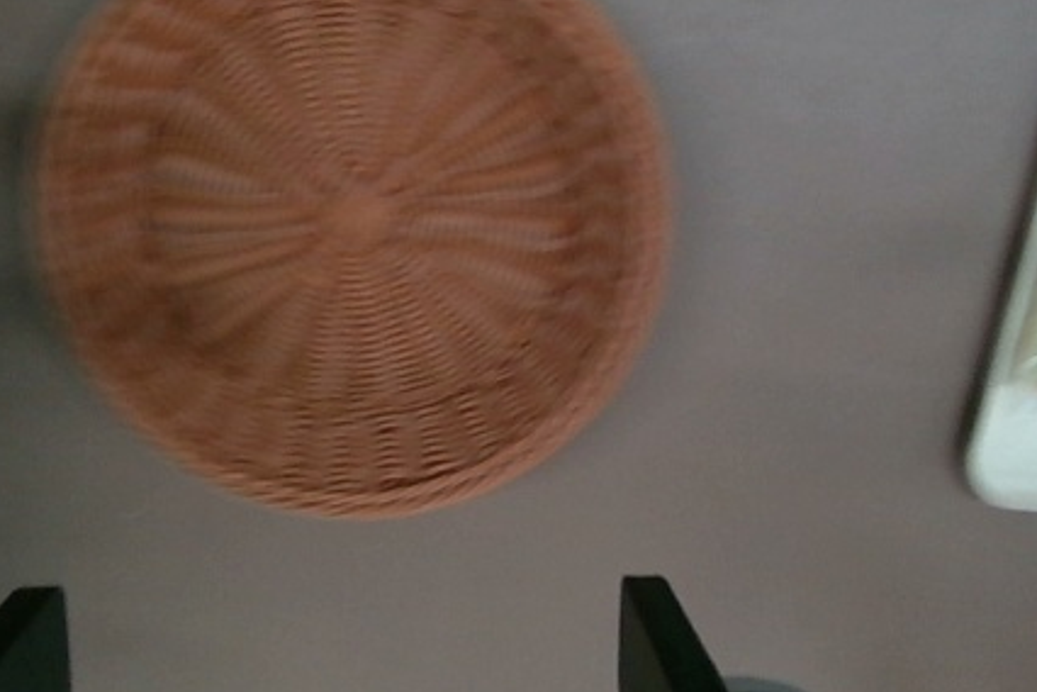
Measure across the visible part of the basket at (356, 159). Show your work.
Physical span ≈ 28.7 cm
Edges: (42, 205), (665, 205)
Span in the image = 665 − 42 = 623 px
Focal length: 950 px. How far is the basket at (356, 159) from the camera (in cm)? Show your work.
Distance = focal length × physical span ÷ span in the image = 950 × 28.7 ÷ 623 = 43.8 cm
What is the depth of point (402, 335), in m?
0.500
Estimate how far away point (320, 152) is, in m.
0.476
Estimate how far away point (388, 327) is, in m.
0.498
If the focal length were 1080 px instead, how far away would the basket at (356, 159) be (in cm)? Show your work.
Distance = focal length × physical span ÷ span in the image = 1080 × 28.7 ÷ 623 = 49.8 cm
